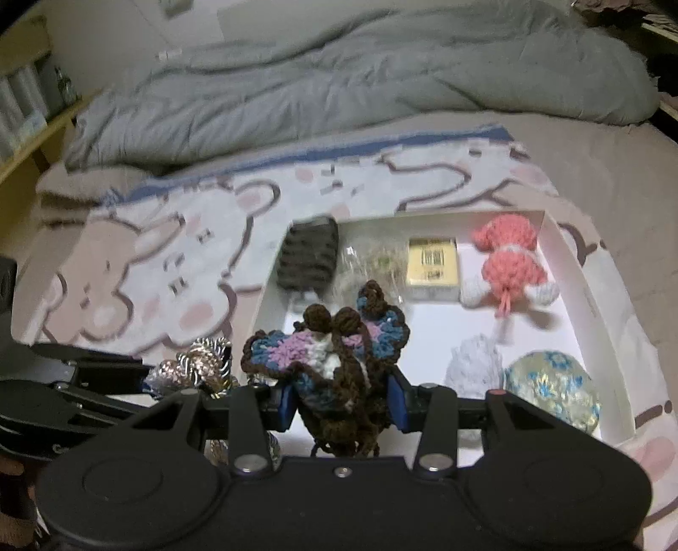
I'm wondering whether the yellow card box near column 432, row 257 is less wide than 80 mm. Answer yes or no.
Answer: Yes.
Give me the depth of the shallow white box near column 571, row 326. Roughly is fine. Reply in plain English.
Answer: The shallow white box near column 571, row 326 has a depth from the camera of 262 mm.
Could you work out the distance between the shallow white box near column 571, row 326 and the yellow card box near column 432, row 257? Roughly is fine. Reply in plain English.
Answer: In the real scene, the shallow white box near column 571, row 326 and the yellow card box near column 432, row 257 are separated by 168 mm, point to point.
